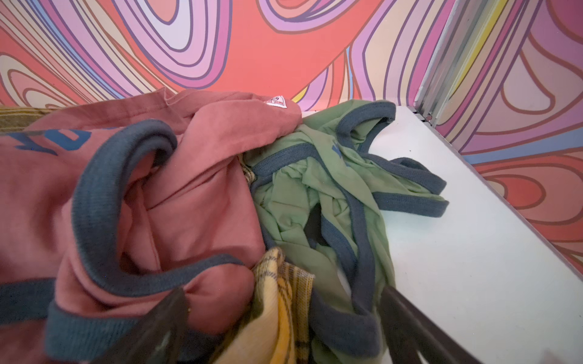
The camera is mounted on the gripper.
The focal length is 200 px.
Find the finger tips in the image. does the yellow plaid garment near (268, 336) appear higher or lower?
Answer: In the image, the yellow plaid garment near (268, 336) appears lower than the finger tips.
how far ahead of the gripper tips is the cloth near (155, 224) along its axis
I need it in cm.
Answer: Estimated 4.1 centimetres.
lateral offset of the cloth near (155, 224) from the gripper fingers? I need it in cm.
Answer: Close to 7.5 centimetres left.
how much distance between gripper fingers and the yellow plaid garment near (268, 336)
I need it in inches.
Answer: About 0.8 inches from the yellow plaid garment near (268, 336).
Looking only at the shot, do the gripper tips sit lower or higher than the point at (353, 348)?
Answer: The gripper tips are higher in the shot.
